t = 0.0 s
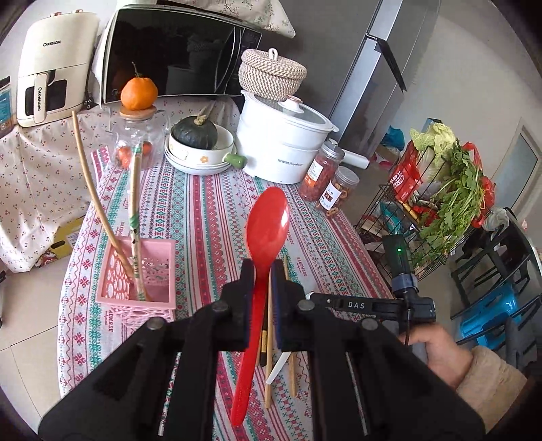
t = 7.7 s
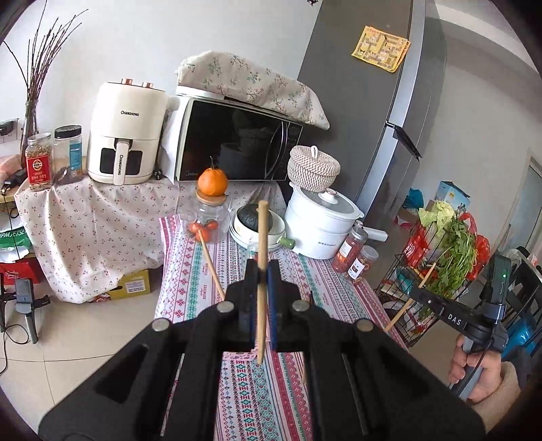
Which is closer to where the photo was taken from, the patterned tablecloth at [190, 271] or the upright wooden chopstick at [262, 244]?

the upright wooden chopstick

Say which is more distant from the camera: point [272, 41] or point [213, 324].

point [272, 41]

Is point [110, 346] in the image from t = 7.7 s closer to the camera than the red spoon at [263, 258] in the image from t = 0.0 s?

no

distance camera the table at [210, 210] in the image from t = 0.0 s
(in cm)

39 centimeters

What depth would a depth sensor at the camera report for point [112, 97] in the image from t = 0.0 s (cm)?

34 centimeters

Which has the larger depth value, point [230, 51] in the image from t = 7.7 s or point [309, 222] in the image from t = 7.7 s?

point [230, 51] in the image from t = 7.7 s

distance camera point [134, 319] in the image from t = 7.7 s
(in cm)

55 centimeters

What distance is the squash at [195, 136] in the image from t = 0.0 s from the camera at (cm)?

39 centimeters

